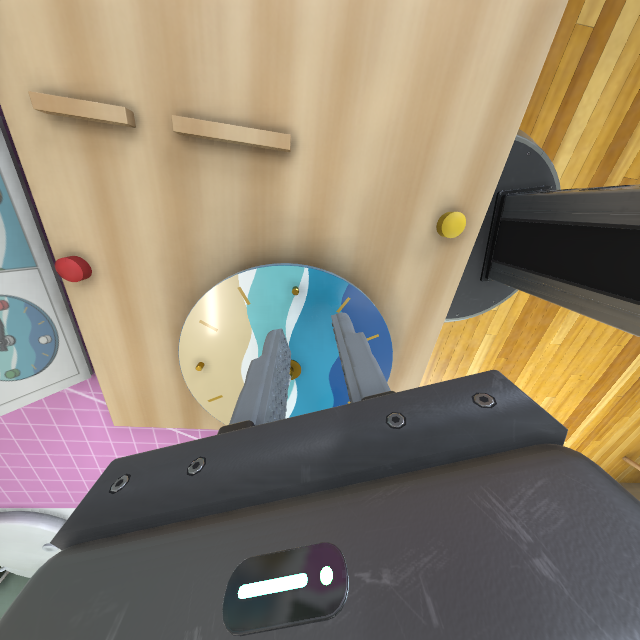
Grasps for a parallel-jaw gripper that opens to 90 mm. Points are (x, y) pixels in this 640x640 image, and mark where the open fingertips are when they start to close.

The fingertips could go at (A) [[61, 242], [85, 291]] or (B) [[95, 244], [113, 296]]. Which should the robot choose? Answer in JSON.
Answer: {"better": "A", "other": "misses"}

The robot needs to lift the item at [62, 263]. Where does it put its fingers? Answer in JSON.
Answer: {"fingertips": [[57, 242], [93, 292]]}

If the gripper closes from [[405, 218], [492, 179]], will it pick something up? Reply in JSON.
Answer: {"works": false, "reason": "misses"}

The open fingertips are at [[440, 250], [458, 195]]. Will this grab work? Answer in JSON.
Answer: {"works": true}

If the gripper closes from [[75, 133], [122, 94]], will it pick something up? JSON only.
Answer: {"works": false, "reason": "slips"}

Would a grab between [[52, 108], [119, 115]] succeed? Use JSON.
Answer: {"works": false, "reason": "too_narrow"}

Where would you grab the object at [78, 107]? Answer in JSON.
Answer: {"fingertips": [[80, 77], [96, 144]]}

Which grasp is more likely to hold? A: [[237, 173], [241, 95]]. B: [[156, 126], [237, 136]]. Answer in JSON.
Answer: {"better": "A", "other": "finger_hits_object"}

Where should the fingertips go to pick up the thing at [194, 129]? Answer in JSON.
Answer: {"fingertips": [[235, 104], [236, 165]]}

